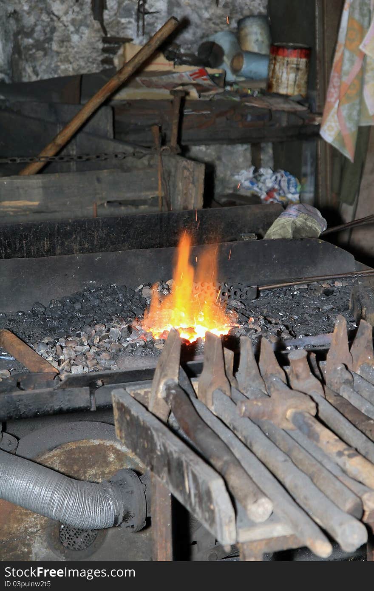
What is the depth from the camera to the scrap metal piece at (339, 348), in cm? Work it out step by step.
Opposite edges: (340, 315), (326, 375)
Actual size across the line of sight ≈ 19.7 cm
Apparent size = √((340 − 326)² + (375 − 315)²) = 62 px
Focal length ≈ 640 px
Depth = focal length × actual size ÷ apparent size = 640 × 19.7 ÷ 62 = 203.4 cm
